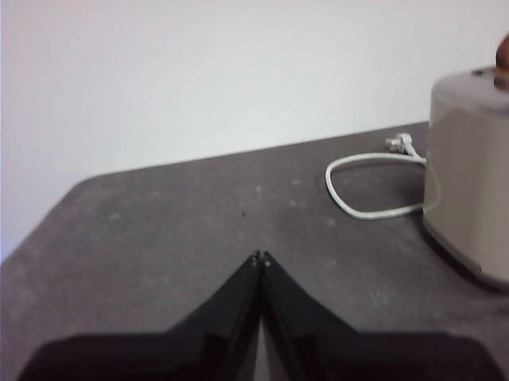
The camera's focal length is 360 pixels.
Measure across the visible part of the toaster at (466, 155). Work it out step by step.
True size ≈ 18.9 cm
Endpoints: (466, 72), (466, 267)
Apparent size = 267 - 72 = 195 px
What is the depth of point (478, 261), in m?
0.33
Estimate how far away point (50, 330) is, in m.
0.38
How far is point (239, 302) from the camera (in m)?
0.09
